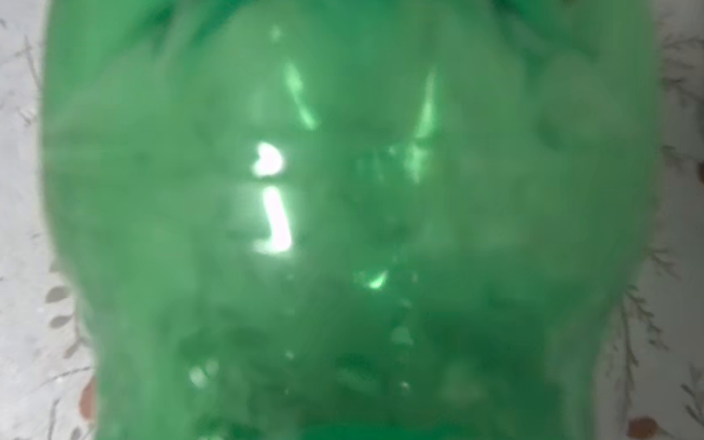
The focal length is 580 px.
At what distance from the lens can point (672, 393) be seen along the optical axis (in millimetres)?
146

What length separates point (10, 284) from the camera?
0.120m

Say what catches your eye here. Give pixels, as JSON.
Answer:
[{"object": "bottle", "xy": [337, 255]}]

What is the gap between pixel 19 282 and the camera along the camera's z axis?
121 mm

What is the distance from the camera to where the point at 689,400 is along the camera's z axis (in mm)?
147

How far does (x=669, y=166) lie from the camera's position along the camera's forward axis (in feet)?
0.473

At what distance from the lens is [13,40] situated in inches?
4.68

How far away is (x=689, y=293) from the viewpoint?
146mm

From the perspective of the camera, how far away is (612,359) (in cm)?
14.3
